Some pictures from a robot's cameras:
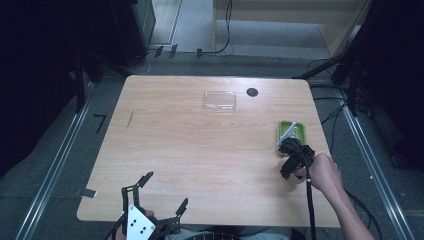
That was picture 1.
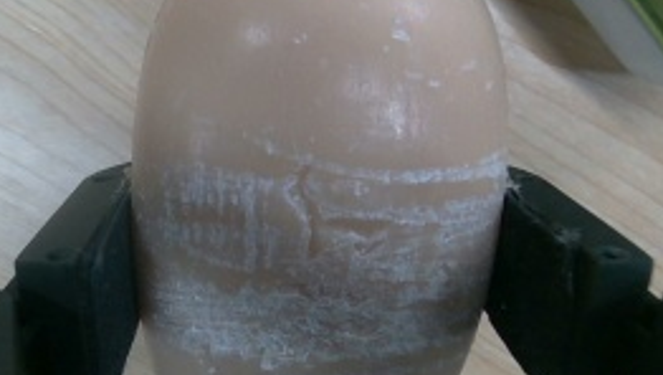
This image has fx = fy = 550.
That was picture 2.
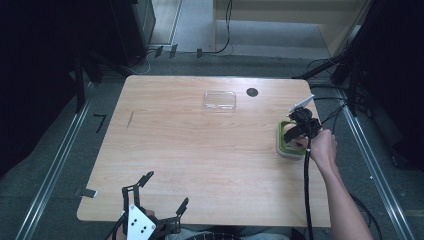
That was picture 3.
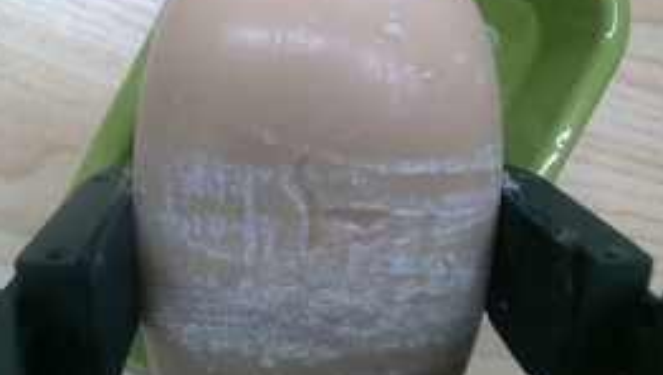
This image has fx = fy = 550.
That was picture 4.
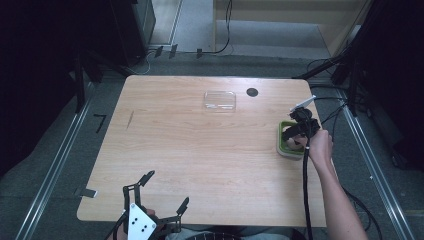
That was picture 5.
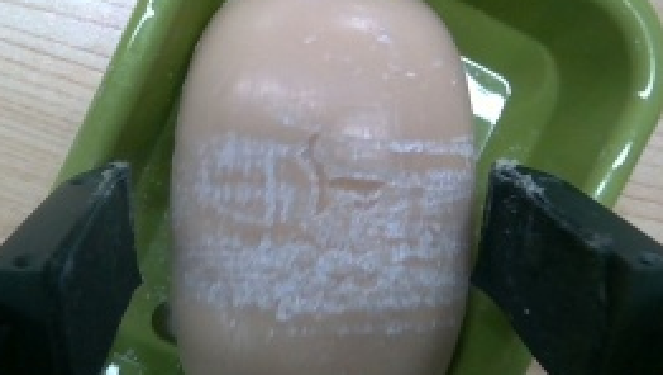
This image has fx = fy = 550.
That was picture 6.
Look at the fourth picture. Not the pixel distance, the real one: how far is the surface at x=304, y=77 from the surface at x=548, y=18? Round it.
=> approximately 4 inches
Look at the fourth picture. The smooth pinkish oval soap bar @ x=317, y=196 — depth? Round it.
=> approximately 3 inches
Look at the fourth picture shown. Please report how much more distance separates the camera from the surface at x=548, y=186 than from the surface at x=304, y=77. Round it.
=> approximately 1 inch
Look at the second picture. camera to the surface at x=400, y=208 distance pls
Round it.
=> approximately 3 inches
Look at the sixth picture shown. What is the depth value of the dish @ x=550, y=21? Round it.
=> approximately 4 inches
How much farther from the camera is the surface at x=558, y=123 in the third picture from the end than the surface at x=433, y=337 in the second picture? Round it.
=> 2 inches
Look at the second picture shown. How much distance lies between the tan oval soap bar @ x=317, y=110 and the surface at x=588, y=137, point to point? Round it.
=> approximately 4 inches
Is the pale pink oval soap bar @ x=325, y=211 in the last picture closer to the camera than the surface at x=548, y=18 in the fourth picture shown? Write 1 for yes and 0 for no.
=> 1
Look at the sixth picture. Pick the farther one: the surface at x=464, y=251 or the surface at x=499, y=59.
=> the surface at x=499, y=59
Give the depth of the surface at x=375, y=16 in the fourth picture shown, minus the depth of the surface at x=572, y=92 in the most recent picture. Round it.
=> -2 inches
